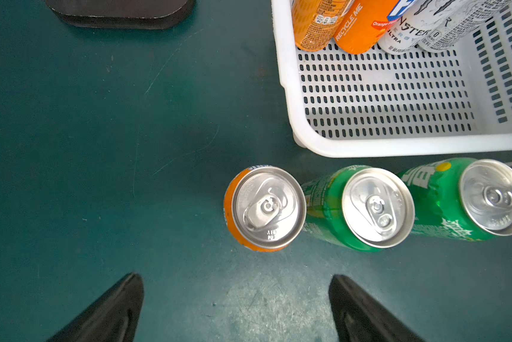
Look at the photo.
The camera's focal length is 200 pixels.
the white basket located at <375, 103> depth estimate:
28.0 cm.
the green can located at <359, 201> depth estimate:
14.8 cm.
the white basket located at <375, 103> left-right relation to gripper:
Right.
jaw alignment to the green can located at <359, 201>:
Right: 9.1 cm and up: 0.4 cm.
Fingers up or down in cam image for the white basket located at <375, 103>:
Up.
